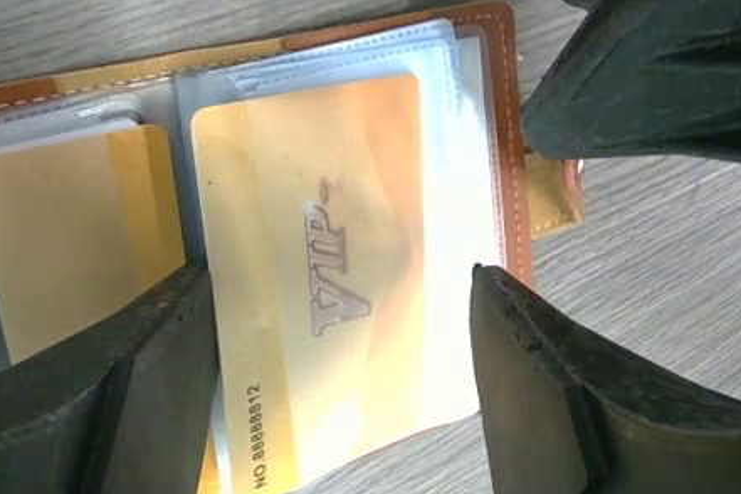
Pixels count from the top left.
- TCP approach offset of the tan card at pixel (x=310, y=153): 1.2 cm
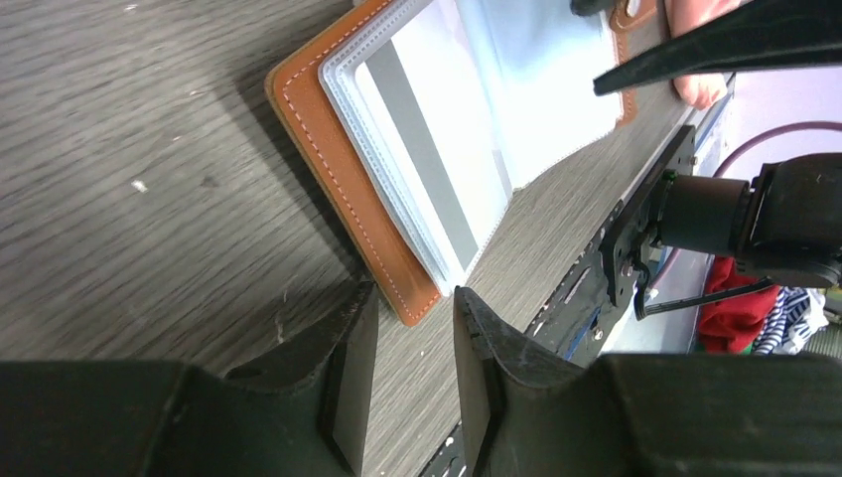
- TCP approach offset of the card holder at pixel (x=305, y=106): 1.5 cm
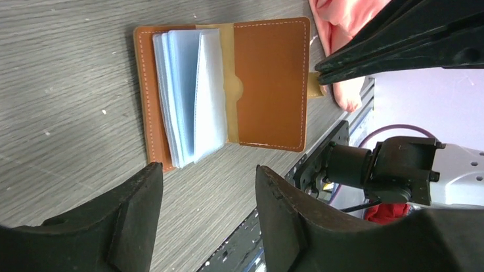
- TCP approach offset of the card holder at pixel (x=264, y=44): 10.1 cm
